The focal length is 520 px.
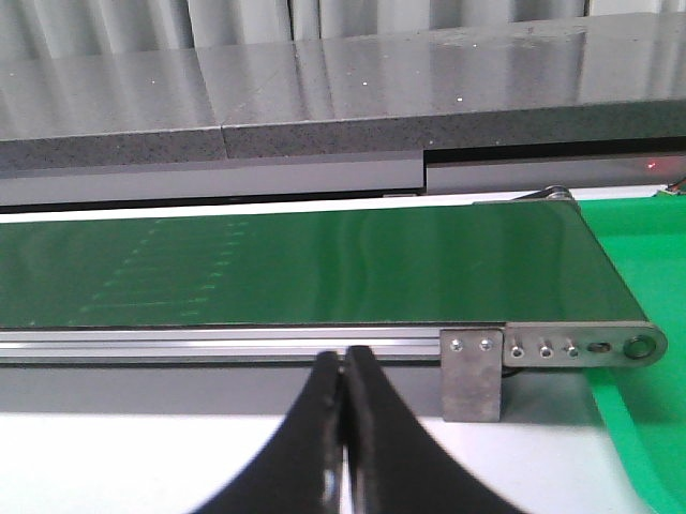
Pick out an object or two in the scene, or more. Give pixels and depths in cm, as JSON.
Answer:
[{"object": "silver side rail", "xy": [215, 343], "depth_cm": 31.0}, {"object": "belt", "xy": [323, 269], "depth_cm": 34.8}, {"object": "metal bracket", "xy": [536, 347], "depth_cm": 27.8}]

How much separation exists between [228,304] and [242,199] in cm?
32.5

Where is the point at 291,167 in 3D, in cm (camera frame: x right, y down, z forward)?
(-6.4, -9.0, 59.9)

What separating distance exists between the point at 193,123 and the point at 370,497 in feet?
1.903

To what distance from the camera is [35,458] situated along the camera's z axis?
323 mm

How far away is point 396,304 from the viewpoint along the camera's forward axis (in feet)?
1.006

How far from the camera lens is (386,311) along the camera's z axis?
0.302m

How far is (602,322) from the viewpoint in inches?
10.74

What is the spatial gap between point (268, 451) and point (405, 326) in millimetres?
220

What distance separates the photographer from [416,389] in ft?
1.115

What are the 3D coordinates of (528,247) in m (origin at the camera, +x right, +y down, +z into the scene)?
(0.120, 0.001, 0.347)

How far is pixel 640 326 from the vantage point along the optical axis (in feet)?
0.882

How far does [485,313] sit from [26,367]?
0.336 metres

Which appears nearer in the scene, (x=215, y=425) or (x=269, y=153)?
(x=215, y=425)

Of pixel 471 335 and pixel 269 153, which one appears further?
pixel 269 153

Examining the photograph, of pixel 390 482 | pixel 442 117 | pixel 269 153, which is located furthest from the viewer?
pixel 269 153

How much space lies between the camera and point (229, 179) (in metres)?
0.615

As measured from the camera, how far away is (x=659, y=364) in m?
0.331
